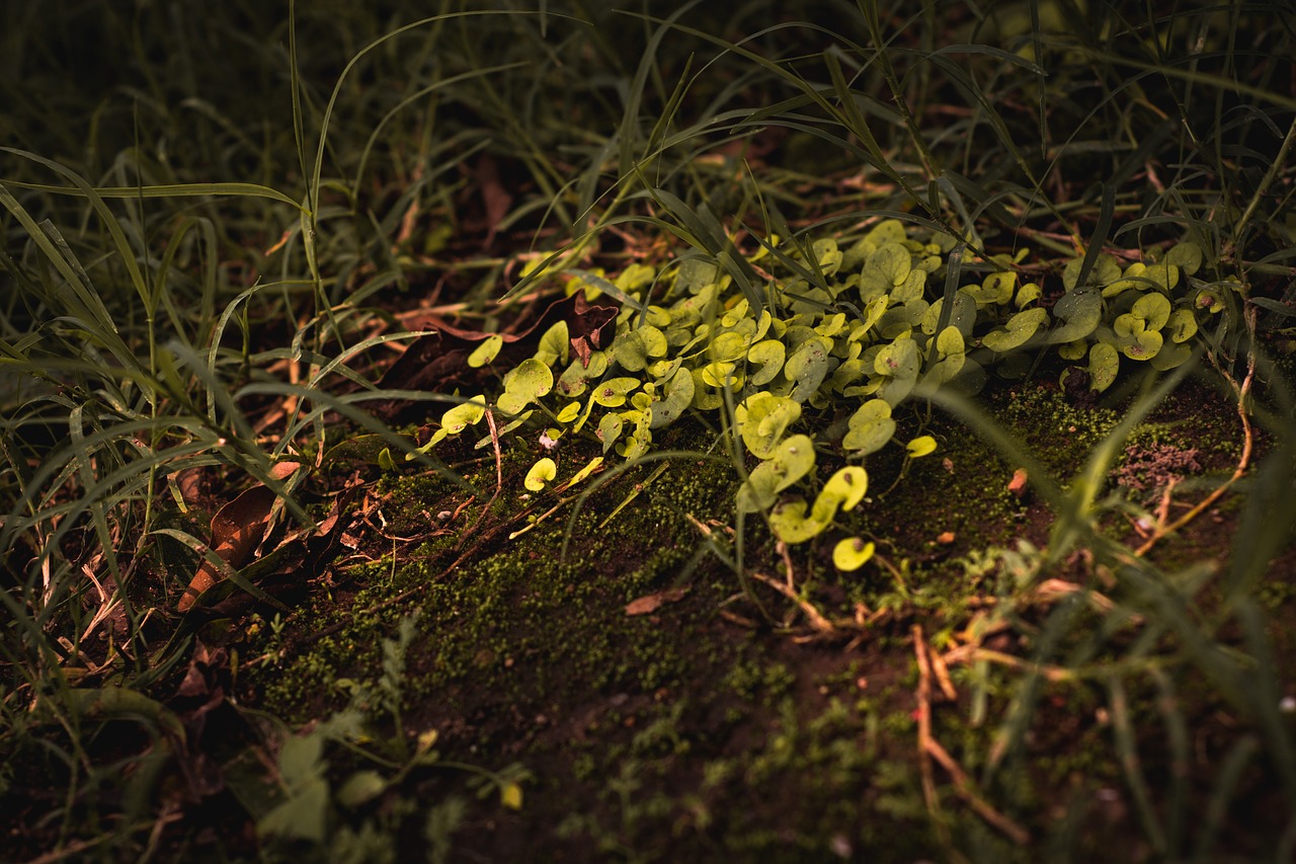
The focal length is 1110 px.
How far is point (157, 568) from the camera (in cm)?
32.5
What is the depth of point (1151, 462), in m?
0.288
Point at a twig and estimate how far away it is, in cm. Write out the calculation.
Location: (926, 740)
Opposite edges: (916, 624), (953, 858)
Apparent span = sqrt((953 - 916)^2 + (858 - 624)^2) = 237 px
Physical span ≈ 4.9 cm
Distance from the camera = focal length * physical span / apparent span = 1110 * 4.9 / 237 = 22.9 cm
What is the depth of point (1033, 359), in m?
0.326
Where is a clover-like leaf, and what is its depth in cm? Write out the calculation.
Location: (777, 474)
Opposite edges: (740, 508), (813, 442)
Apparent span = sqrt((813 - 740)^2 + (508 - 442)^2) = 98 px
Physical span ≈ 2.5 cm
Distance from the camera = focal length * physical span / apparent span = 1110 * 2.5 / 98 = 28.3 cm
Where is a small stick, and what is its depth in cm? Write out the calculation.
Location: (944, 754)
Opposite edges: (912, 629), (1019, 845)
Apparent span = sqrt((1019 - 912)^2 + (845 - 629)^2) = 241 px
Physical span ≈ 5.0 cm
Distance from the camera = focal length * physical span / apparent span = 1110 * 5.0 / 241 = 23.0 cm
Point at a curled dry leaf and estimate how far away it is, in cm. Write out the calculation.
Location: (236, 532)
Opposite edges: (180, 610), (287, 462)
Apparent span = sqrt((287 - 180)^2 + (610 - 462)^2) = 183 px
Physical span ≈ 5.3 cm
Distance from the camera = focal length * physical span / apparent span = 1110 * 5.3 / 183 = 32.1 cm
